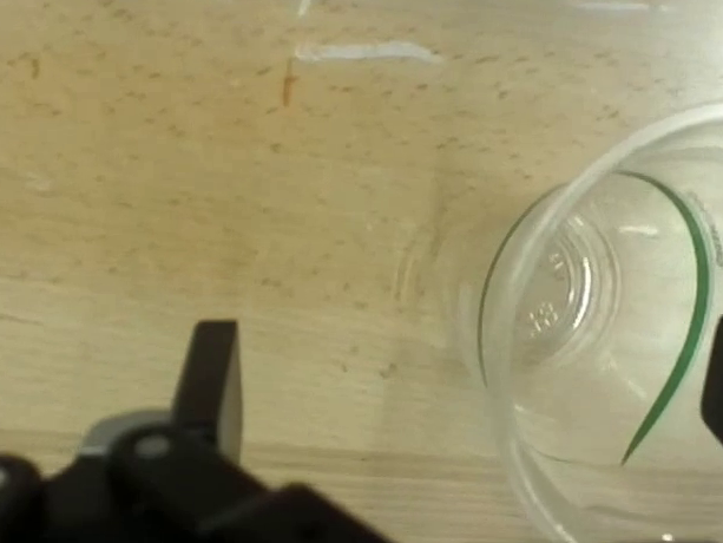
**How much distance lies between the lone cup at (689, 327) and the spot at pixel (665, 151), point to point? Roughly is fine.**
about 6 centimeters

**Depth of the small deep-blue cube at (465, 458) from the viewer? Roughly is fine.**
not in view

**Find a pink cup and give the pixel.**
pink cup not visible

